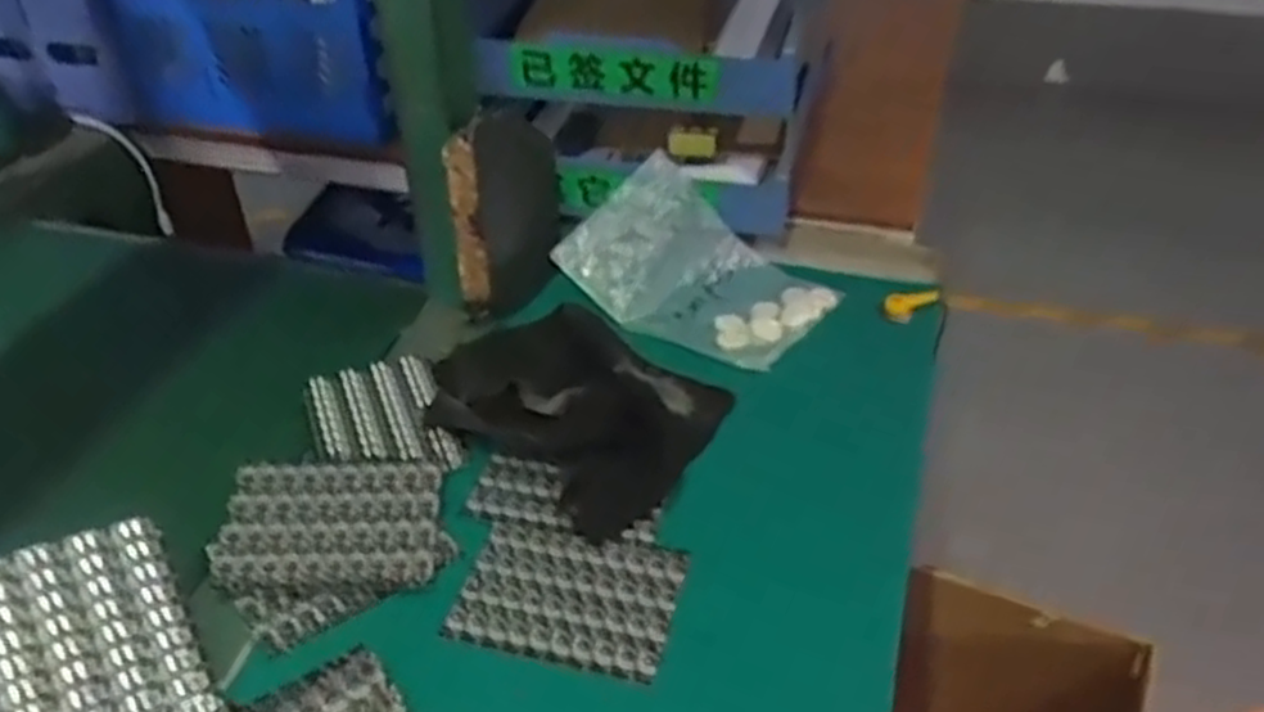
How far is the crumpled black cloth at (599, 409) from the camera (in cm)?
63.2
